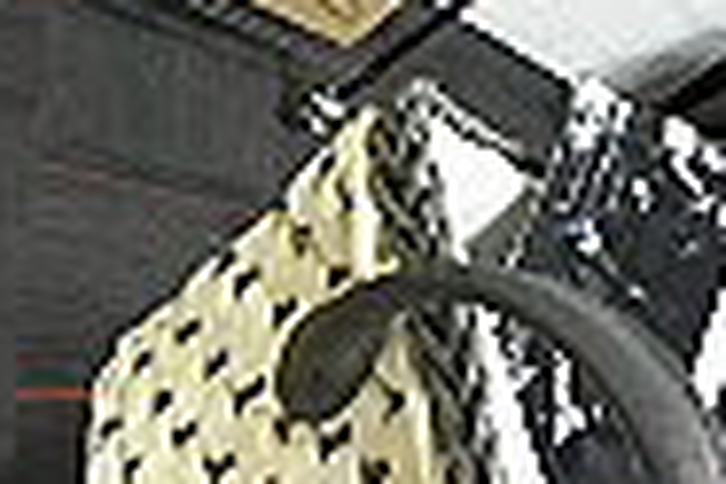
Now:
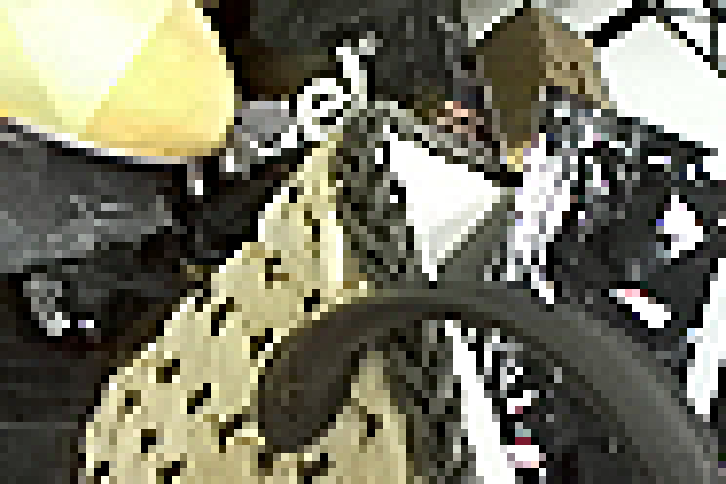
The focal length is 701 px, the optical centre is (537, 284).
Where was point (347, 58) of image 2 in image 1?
out of view
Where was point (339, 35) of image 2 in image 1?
out of view
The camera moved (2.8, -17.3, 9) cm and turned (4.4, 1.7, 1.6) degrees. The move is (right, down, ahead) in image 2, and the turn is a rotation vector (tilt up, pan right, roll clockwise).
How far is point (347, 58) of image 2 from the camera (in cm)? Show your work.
Match in image 1: out of view, so can't triangulate
Depth ≈ 52.2 cm
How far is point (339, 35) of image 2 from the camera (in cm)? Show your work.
Match in image 1: out of view, so can't triangulate
Depth ≈ 54.3 cm
